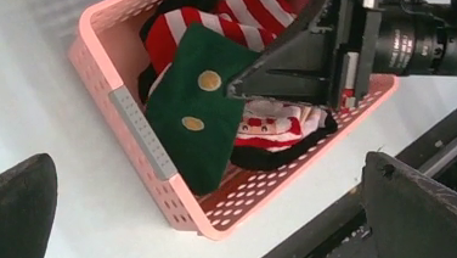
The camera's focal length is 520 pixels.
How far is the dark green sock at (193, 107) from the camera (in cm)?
44.1
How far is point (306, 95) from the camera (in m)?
0.410
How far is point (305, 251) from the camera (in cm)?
55.4
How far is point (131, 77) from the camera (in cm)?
48.9
